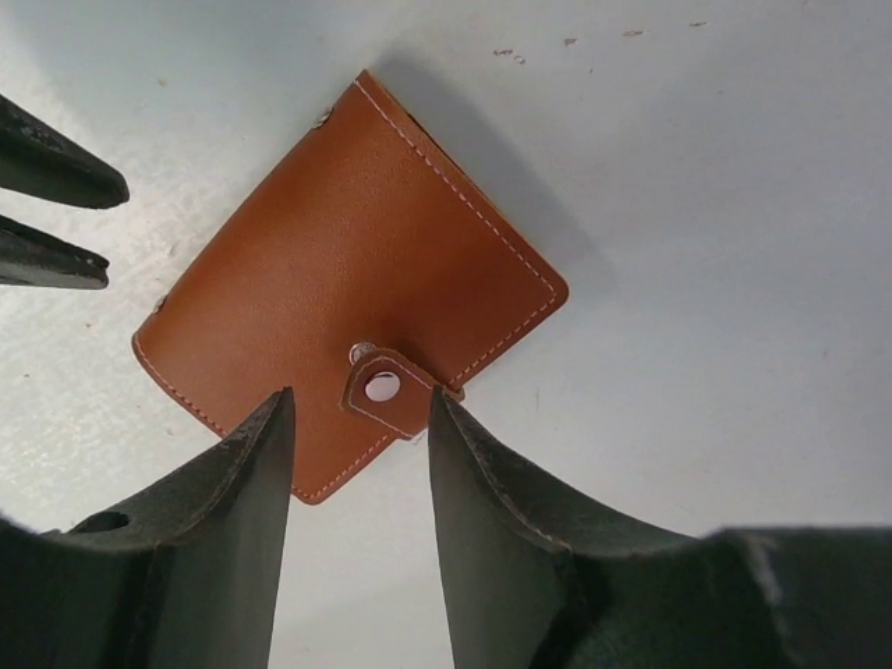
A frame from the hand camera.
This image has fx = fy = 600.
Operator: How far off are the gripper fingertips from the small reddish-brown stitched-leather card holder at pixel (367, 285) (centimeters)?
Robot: Estimated at 3.1 centimetres.
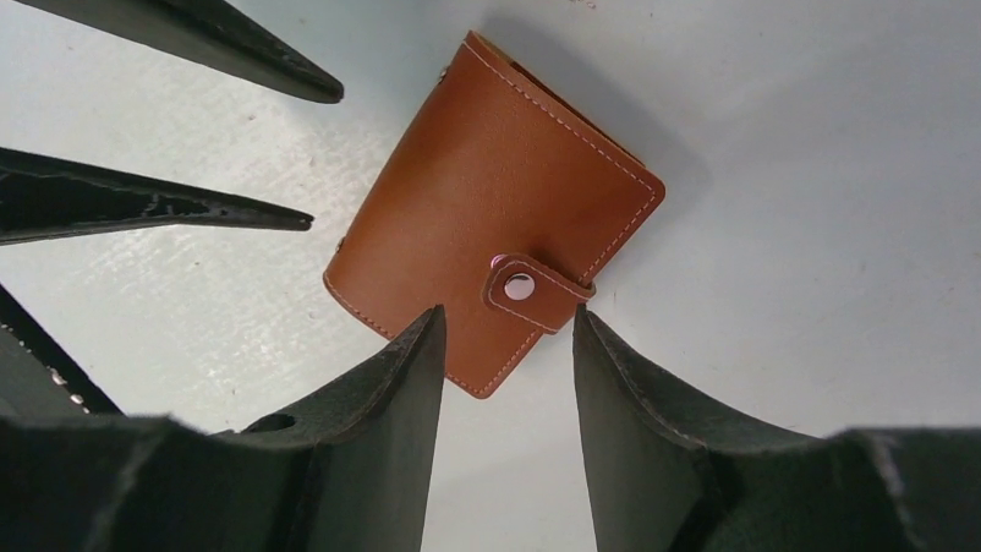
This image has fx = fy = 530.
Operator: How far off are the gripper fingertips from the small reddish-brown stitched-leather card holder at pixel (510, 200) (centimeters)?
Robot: Estimated at 3.9 centimetres.
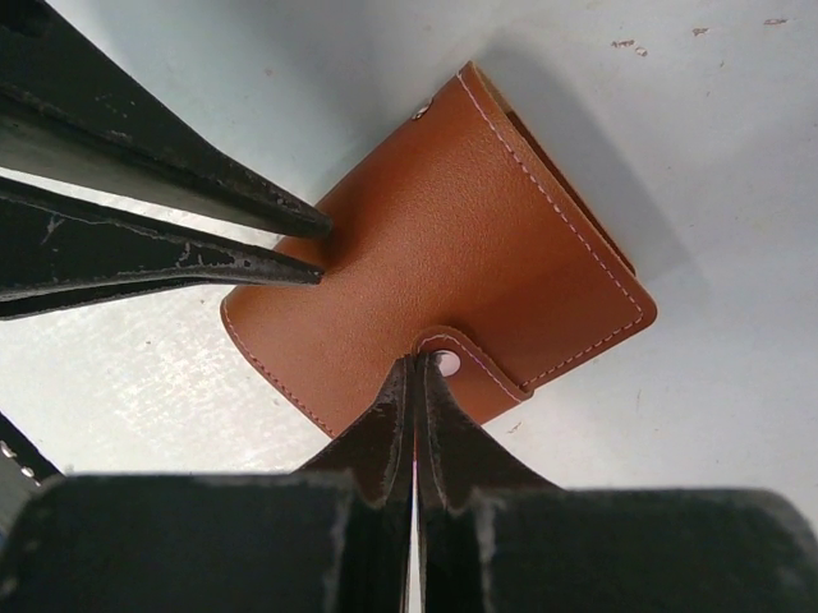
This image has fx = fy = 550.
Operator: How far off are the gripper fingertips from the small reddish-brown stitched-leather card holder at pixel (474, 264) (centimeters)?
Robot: Estimated at 3.3 centimetres.
